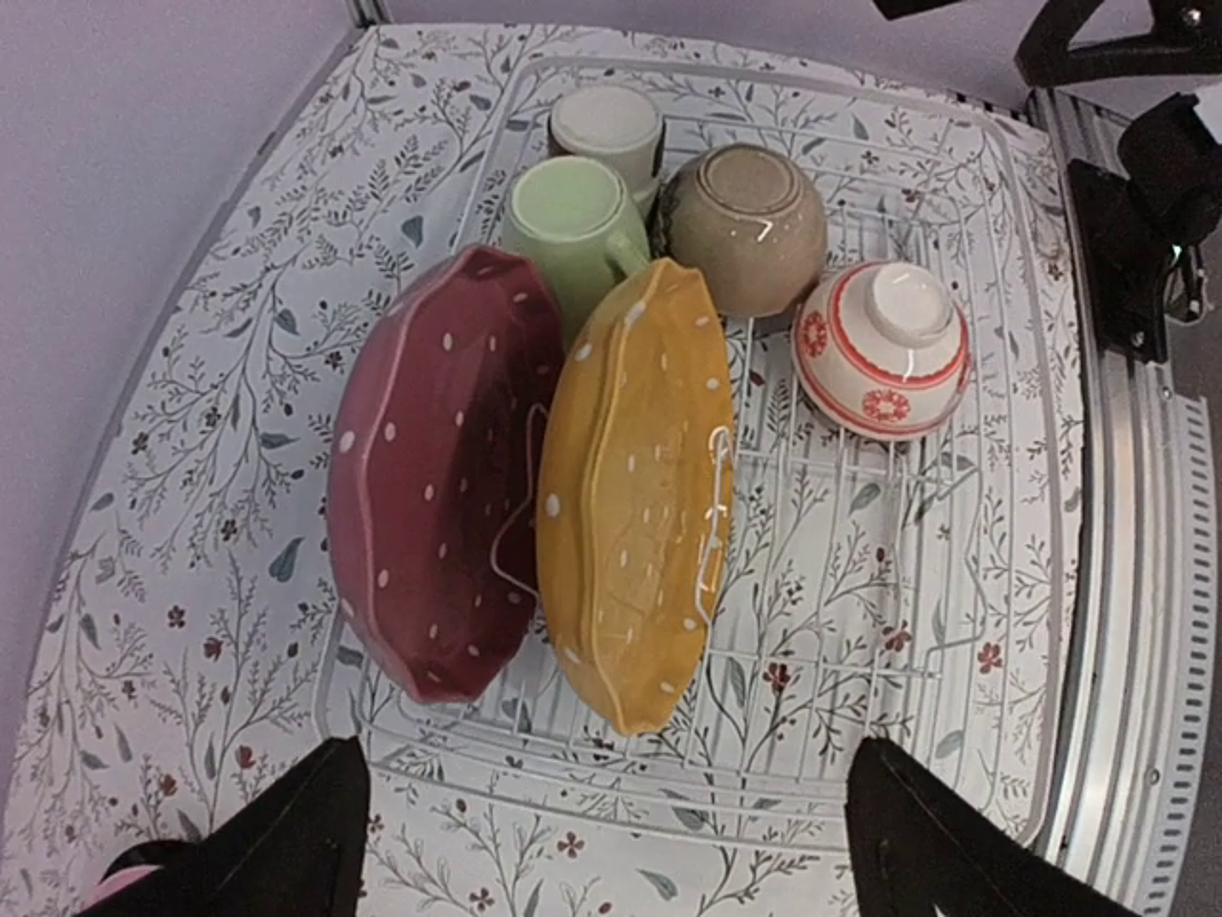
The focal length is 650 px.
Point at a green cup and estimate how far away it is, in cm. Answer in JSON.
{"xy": [569, 211], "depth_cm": 29.1}
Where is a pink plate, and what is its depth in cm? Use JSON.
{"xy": [451, 386], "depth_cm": 25.4}
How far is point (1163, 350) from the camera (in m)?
0.37
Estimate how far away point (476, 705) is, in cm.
33.9
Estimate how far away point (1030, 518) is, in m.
0.35
